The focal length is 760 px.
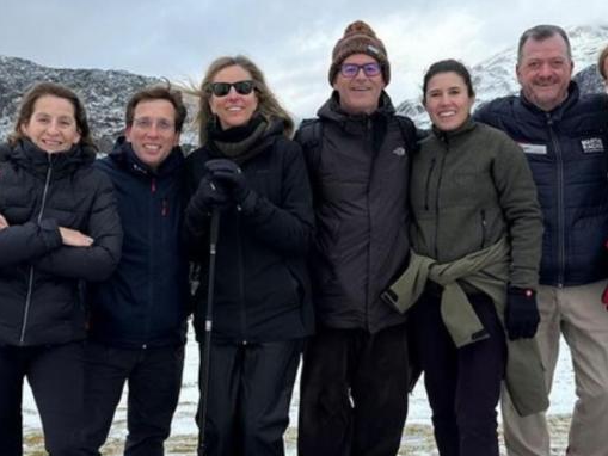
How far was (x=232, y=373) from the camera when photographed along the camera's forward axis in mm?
6059

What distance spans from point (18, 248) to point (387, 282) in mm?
2821

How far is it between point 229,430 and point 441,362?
178cm

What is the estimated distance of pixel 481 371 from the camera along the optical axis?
6010 millimetres

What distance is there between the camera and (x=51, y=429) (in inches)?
221

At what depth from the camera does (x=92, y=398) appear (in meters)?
6.05

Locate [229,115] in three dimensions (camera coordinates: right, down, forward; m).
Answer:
(-0.60, -0.92, 6.15)

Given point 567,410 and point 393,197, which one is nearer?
point 393,197

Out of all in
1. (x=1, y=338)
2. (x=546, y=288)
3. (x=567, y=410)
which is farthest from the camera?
(x=567, y=410)

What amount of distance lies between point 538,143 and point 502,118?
1.30 feet

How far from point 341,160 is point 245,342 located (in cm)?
167

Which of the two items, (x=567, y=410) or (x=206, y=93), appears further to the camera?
(x=567, y=410)

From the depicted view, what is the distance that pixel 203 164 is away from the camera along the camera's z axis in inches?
248

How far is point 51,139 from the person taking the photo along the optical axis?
585 centimetres

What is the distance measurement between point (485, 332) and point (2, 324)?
3594 mm

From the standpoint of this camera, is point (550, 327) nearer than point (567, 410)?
Yes

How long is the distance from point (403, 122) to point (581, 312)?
2.16 metres

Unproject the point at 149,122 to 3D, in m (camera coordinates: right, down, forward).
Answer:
(-1.25, -0.86, 6.12)

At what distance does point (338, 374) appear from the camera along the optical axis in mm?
6323

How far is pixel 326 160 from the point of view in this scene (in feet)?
20.7

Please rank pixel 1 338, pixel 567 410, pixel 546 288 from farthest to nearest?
1. pixel 567 410
2. pixel 546 288
3. pixel 1 338

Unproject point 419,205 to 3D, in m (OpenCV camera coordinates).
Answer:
(0.94, -0.18, 6.26)

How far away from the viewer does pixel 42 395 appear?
5.65m
